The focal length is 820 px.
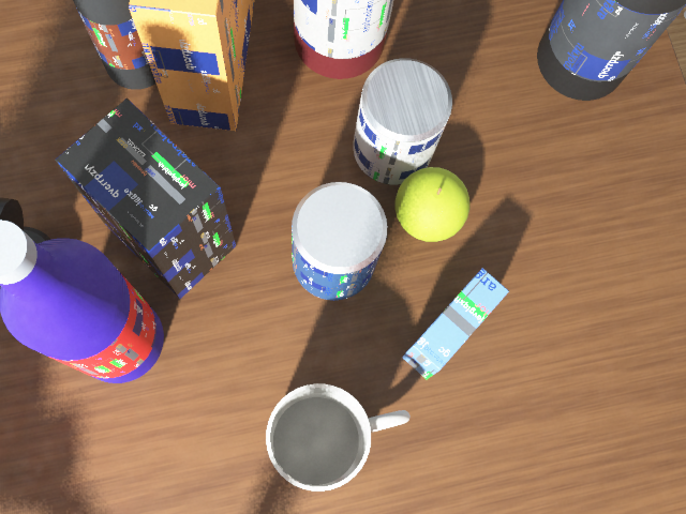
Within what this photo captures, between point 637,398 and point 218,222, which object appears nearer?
point 218,222

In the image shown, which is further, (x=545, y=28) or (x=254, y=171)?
(x=545, y=28)

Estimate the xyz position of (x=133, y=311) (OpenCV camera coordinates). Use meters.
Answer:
(-0.148, 0.038, 0.579)

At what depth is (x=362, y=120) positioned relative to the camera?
0.676 meters

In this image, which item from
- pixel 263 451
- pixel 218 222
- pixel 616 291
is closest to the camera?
pixel 218 222

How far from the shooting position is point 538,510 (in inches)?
27.32

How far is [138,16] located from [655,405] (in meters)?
0.534

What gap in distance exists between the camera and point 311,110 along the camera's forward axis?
2.540 feet

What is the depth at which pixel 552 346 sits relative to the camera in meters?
0.730

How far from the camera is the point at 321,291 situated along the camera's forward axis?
699mm

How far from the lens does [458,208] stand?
0.700 m

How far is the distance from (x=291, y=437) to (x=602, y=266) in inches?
12.64

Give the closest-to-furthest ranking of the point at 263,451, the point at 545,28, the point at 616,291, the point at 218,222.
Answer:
the point at 218,222, the point at 263,451, the point at 616,291, the point at 545,28

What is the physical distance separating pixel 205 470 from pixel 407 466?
0.170 metres

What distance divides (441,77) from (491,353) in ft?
0.799

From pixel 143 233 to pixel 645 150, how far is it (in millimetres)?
484

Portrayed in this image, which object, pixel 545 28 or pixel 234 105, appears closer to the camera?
pixel 234 105

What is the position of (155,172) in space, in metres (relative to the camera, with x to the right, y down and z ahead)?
(-0.132, -0.060, 0.582)

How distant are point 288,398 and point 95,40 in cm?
34.2

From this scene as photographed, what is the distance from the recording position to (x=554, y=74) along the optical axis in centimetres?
77.6

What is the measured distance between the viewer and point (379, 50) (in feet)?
2.535

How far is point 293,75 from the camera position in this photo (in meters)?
0.782

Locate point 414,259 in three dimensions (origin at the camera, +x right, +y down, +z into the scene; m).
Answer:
(0.064, 0.002, 0.743)
